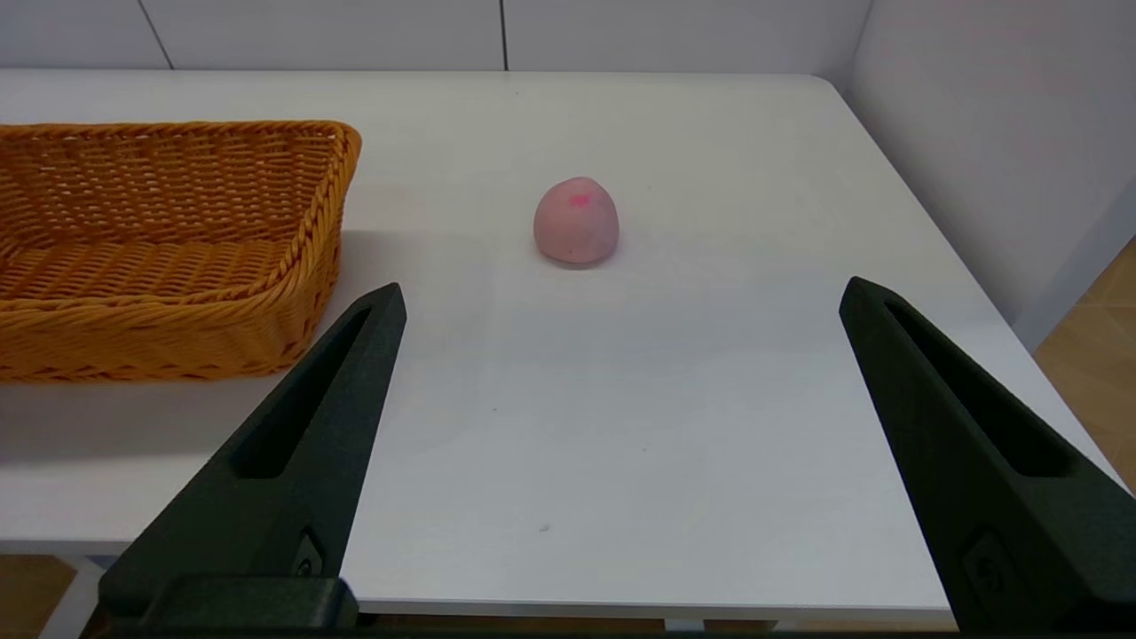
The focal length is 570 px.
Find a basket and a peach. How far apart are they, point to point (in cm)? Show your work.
Basket: at (168, 256), depth ≈ 39.7 cm
Peach: at (576, 219), depth ≈ 37.4 cm
Gap across the image ≈ 28.5 cm
Depth gap = 39.7 - 37.4 = 2.3 cm
Distance = √(gap across the image² + depth gap²) = √(28.5² + 2.3²) = 28.6 cm
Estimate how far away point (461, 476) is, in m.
0.278
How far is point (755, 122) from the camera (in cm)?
56.7
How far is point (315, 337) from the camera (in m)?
0.349
